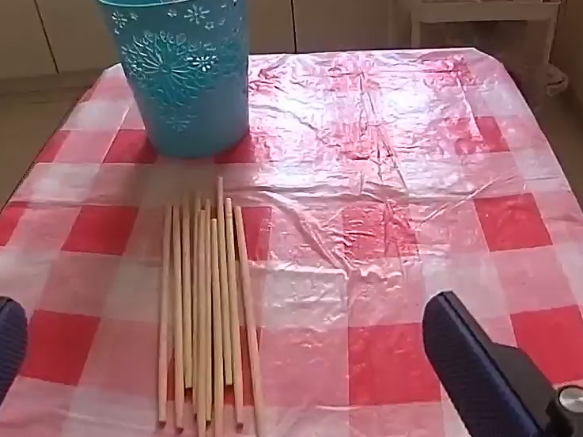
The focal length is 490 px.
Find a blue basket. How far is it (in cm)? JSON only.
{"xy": [176, 16], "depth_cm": 35.9}
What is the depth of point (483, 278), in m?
0.321
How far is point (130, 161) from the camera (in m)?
0.483
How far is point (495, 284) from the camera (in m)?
0.314
